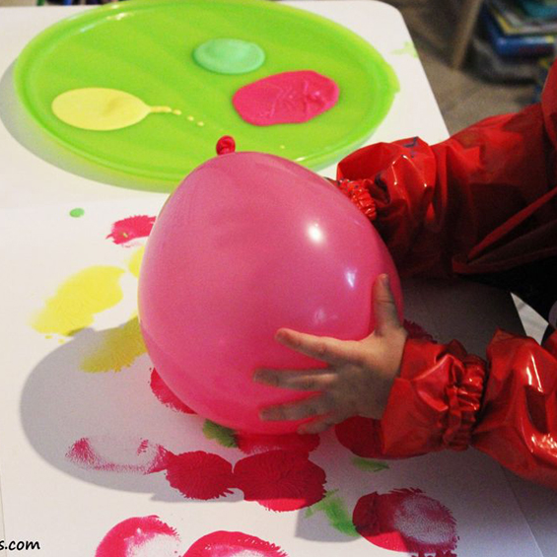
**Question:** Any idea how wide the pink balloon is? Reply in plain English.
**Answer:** The pink balloon has a width of 176 millimeters.

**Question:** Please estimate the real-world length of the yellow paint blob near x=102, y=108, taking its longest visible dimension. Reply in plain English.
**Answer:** Measured along its longest side, the yellow paint blob near x=102, y=108 is about 111 millimeters.

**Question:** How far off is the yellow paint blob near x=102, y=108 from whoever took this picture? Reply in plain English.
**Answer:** The z-distance from the camera to the yellow paint blob near x=102, y=108 is 1241 millimeters.

